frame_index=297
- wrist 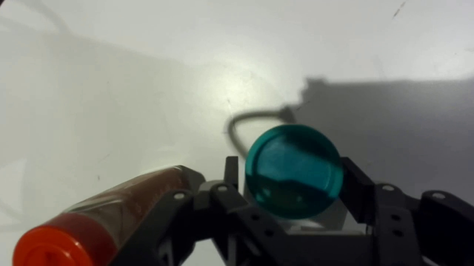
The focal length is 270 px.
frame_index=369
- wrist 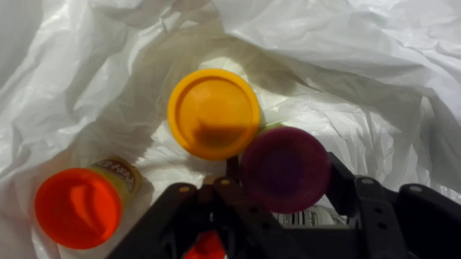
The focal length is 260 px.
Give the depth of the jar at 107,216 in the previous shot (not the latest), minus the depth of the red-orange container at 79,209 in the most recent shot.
-3.4 cm

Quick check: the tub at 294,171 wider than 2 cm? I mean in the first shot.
yes

